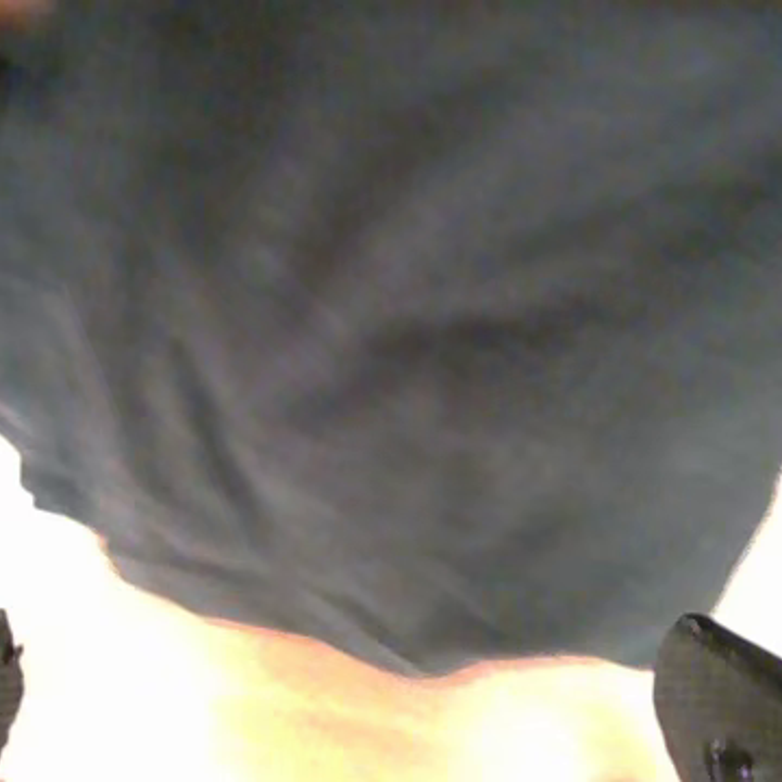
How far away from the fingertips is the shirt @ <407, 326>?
Around 0.143 metres to the shirt @ <407, 326>.
